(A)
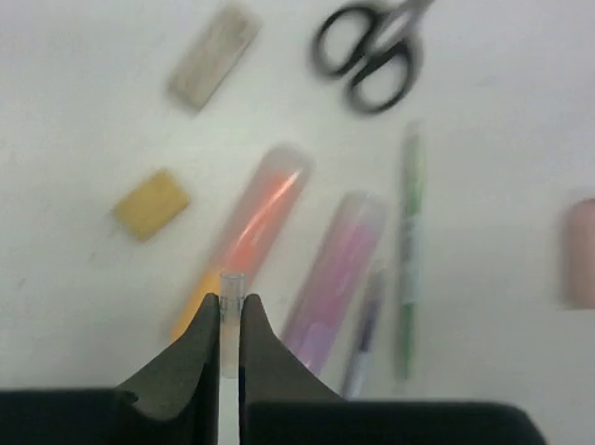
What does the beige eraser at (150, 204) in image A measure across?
Approx. 0.8 inches.
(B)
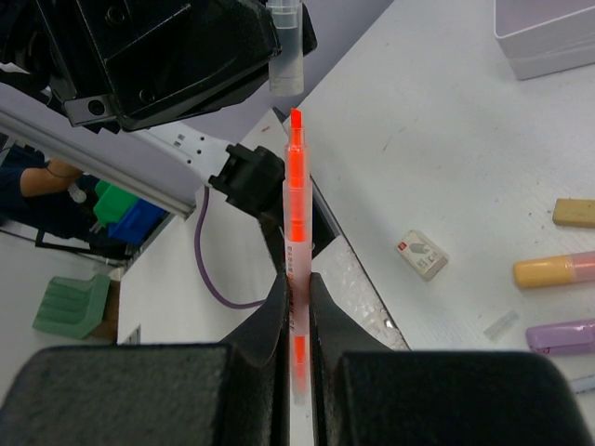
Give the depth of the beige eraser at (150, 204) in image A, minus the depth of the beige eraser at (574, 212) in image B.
-3.2 inches.
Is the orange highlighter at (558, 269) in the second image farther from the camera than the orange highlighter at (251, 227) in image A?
Yes.
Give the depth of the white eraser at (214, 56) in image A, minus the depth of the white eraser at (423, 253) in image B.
-5.8 inches.
